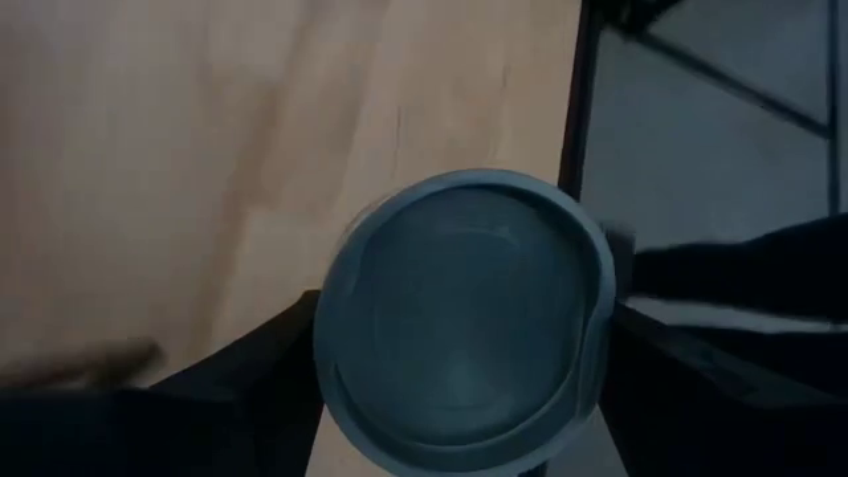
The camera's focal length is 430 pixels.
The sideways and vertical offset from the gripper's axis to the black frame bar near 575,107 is 10.4 cm to the right and 4.0 cm up.
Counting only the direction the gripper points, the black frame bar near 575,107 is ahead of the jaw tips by 25.0 cm.
